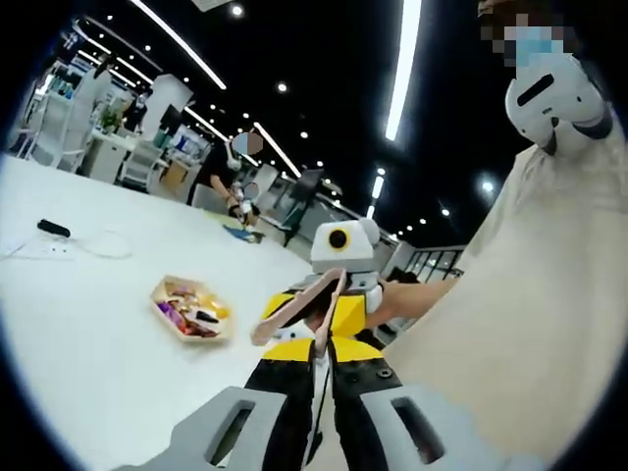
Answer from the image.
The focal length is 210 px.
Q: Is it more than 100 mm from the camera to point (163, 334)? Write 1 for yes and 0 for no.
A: 1
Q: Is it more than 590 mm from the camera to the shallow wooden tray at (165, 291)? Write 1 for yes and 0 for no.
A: 0
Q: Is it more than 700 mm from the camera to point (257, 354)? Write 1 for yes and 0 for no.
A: 0
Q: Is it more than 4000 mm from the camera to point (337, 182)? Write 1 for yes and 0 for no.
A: 1
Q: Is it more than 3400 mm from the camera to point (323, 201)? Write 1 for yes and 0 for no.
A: 1
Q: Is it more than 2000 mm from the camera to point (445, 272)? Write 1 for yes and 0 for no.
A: 1
